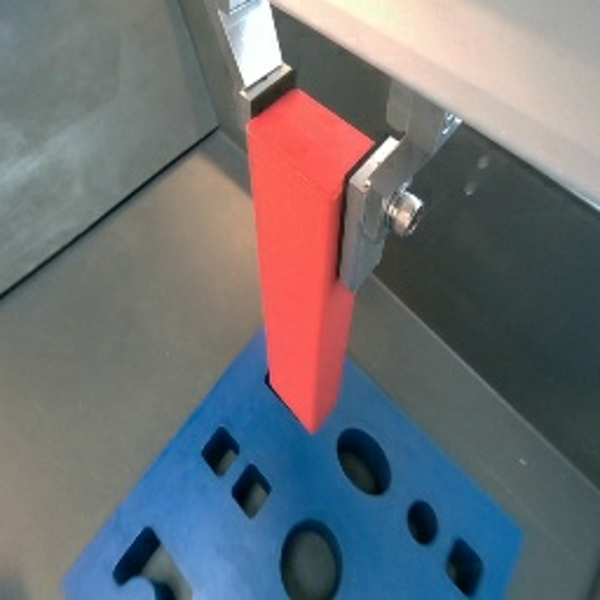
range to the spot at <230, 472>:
270mm
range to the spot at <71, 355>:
362mm
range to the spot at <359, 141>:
118mm
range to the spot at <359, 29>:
82mm
